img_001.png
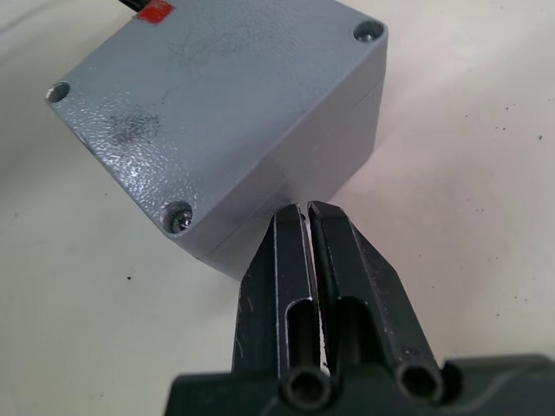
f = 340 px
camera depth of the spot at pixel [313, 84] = 80 millimeters
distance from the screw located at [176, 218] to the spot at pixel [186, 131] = 22 millimeters
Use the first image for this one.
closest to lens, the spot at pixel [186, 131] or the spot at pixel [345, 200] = the spot at pixel [186, 131]
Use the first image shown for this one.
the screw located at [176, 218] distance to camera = 76 millimeters
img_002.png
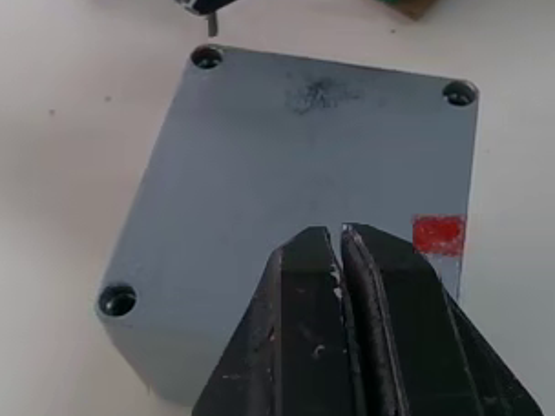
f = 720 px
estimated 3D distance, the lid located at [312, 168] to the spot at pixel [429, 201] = 26 millimeters
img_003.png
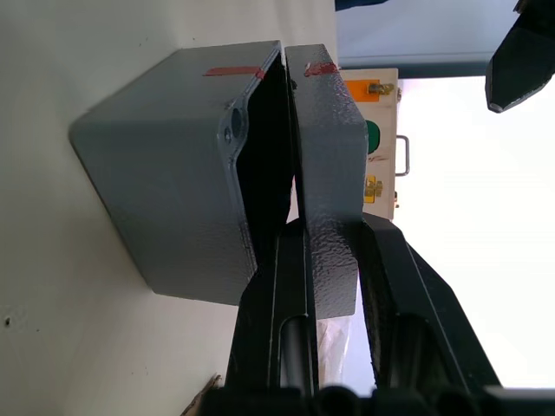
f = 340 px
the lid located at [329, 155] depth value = 83 millimeters
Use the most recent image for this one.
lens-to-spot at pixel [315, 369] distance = 66 millimeters
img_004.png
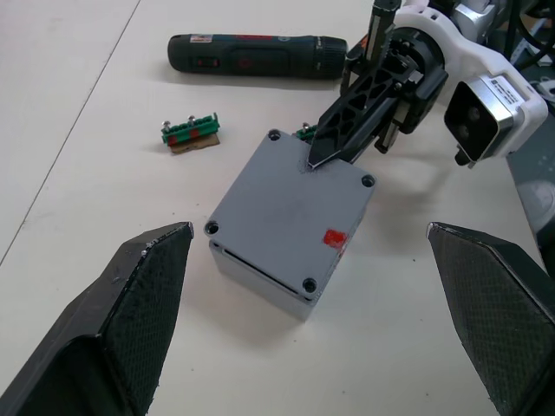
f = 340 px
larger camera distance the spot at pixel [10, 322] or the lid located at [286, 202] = the spot at pixel [10, 322]
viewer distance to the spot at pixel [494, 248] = 73 millimeters
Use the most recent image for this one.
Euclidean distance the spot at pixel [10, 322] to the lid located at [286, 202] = 195 millimeters
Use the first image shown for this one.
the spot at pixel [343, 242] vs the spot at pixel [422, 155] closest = the spot at pixel [343, 242]
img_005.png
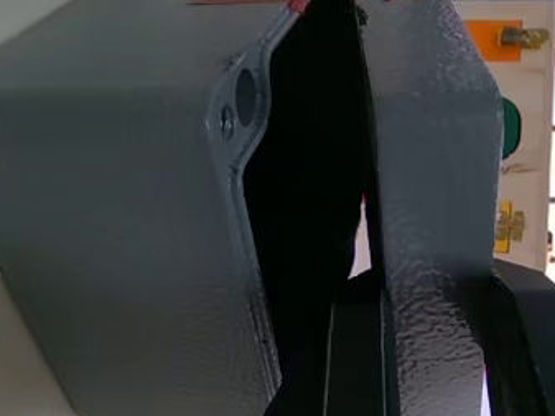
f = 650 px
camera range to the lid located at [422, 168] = 84 millimeters
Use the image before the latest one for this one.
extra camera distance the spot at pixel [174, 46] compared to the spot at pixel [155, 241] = 235 millimeters
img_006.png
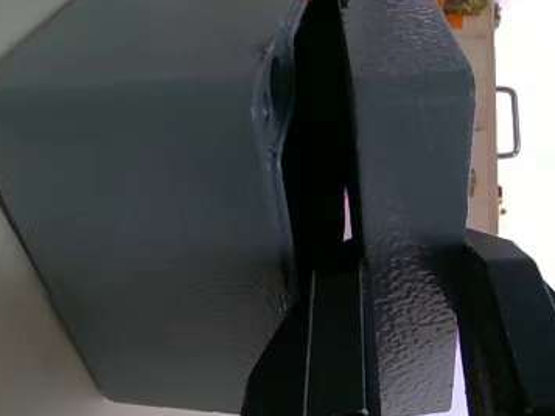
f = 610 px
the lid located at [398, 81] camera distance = 81 millimeters
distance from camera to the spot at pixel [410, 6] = 107 millimeters
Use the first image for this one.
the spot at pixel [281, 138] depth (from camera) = 77 millimeters
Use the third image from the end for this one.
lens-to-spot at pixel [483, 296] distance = 74 millimeters
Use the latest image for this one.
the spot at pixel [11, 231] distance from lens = 93 millimeters
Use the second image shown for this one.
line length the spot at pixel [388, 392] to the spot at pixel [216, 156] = 101 millimeters
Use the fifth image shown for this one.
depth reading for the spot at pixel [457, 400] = 104 millimeters
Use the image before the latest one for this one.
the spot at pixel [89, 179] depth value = 83 millimeters
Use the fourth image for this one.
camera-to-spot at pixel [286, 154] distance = 199 millimeters
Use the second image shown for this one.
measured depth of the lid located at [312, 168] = 157 millimeters
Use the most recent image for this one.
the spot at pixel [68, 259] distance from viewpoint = 94 millimeters
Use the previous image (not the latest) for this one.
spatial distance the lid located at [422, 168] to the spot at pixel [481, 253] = 16 millimeters
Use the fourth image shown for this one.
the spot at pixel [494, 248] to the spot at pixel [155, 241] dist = 75 millimeters
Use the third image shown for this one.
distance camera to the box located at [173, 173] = 82 millimeters
